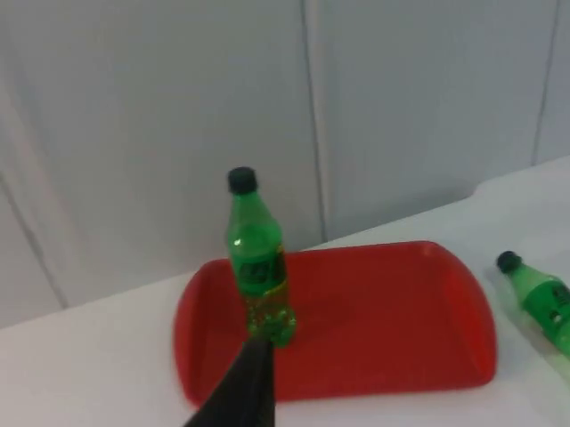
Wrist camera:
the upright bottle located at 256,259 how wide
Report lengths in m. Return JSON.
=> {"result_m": 0.059}
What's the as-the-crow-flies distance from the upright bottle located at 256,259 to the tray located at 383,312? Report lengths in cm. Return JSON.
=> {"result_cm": 21.1}
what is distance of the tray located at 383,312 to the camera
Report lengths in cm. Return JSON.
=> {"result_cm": 69.8}
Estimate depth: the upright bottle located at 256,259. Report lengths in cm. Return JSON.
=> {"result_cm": 57.5}
